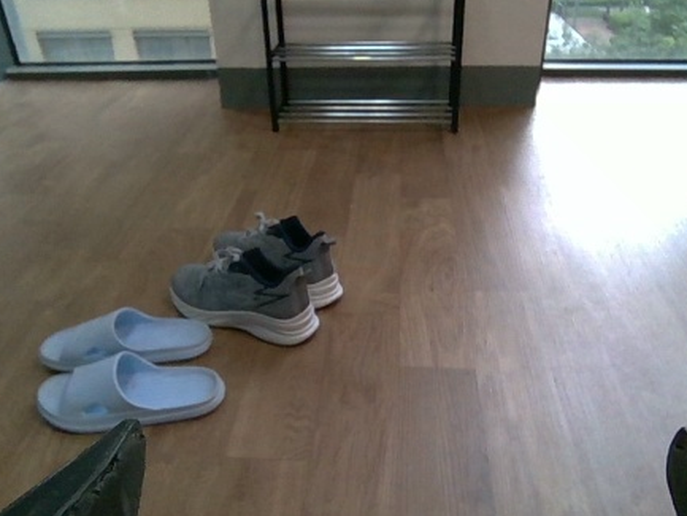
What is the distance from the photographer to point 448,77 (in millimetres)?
1859

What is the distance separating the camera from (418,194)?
1384 mm

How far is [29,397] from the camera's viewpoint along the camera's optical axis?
0.835 meters

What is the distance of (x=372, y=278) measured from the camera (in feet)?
3.573

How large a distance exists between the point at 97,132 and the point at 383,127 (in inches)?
30.89

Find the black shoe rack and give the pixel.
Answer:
(365,26)

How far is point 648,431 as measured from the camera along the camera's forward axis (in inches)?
29.75

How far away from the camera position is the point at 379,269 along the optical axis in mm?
1116

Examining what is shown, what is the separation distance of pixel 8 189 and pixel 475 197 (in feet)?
3.433

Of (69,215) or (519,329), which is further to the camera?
(69,215)

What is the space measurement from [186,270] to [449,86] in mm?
1131

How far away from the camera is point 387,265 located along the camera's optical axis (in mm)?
1126

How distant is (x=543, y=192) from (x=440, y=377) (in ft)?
2.209

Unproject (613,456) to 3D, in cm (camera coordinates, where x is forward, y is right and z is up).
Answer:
(72.1, 31.8, -23.3)

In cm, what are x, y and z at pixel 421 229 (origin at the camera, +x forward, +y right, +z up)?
(124.6, 15.3, 5.5)

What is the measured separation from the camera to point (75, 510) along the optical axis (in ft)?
0.251

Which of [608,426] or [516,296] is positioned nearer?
[608,426]
